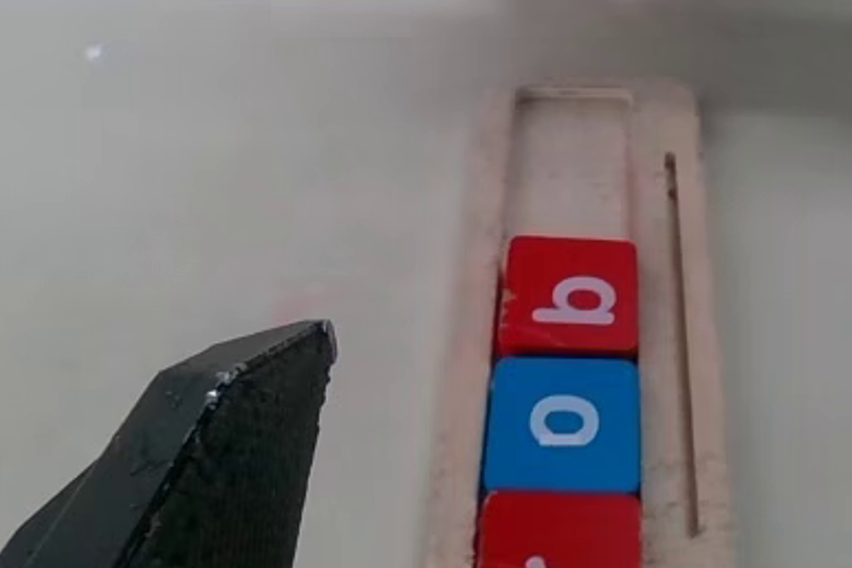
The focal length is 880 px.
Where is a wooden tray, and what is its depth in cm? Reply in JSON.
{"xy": [584, 157], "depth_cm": 23.2}
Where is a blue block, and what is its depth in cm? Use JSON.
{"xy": [564, 414], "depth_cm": 17.9}
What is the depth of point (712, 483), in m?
0.174
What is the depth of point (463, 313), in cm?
20.2
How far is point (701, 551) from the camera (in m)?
0.165
